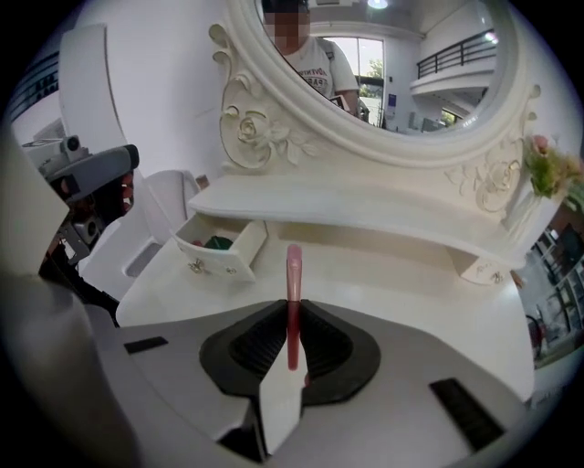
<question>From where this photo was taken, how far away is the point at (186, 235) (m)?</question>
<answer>About 0.223 m</answer>
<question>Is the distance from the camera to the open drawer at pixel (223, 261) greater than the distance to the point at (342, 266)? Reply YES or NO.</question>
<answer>NO</answer>
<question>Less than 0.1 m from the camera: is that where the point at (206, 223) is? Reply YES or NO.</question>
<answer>NO</answer>
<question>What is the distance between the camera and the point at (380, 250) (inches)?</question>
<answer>About 9.2 in</answer>
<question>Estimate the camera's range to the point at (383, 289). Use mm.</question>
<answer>About 183 mm</answer>
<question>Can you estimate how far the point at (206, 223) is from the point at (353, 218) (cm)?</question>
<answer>About 27.7 cm</answer>
